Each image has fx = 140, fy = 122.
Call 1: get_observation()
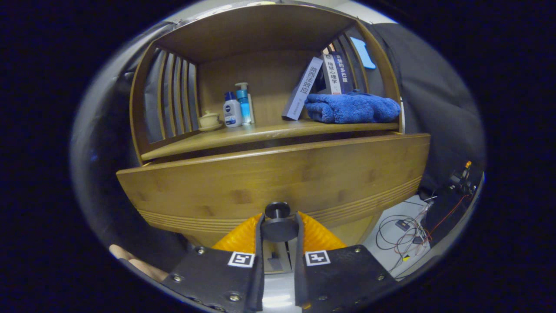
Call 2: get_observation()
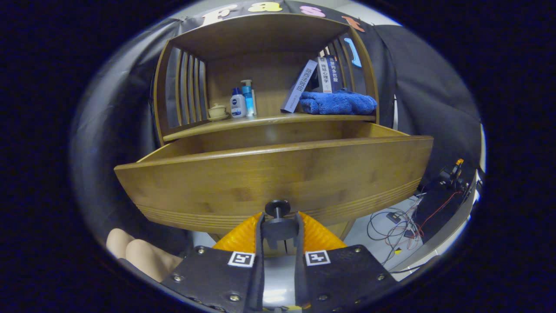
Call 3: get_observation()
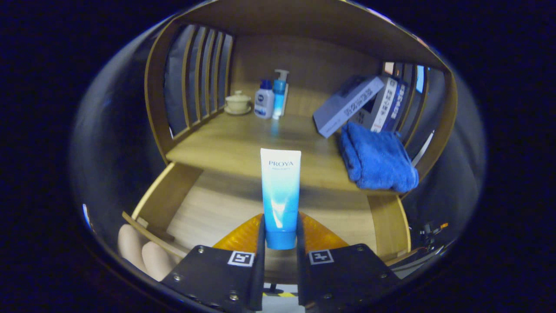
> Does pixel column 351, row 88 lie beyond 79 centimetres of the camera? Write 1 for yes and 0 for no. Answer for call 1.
0
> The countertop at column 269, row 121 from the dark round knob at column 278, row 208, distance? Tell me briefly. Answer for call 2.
Roughly 20.7 centimetres in a straight line.
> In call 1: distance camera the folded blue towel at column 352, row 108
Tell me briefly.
About 20.1 centimetres from the camera.
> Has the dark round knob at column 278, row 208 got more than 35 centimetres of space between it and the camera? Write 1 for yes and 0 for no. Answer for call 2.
0
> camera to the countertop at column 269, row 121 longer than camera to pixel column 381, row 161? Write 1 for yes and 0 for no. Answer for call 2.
1
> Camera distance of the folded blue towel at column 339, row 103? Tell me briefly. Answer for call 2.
About 27.1 centimetres.
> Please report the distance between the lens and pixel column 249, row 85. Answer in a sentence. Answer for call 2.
It's 51.1 centimetres away.
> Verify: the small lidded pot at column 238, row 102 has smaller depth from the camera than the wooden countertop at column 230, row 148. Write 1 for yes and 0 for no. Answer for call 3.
0
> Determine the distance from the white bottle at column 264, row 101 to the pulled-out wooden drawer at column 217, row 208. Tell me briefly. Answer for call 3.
Straight line: 35.4 centimetres.
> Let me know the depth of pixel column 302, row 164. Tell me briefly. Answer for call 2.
Around 14.0 centimetres.
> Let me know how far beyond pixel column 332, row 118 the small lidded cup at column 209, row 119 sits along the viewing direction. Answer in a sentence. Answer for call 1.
It's 20.7 centimetres deeper.
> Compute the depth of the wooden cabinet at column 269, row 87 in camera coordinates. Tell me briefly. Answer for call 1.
Somewhere near 48.7 centimetres.
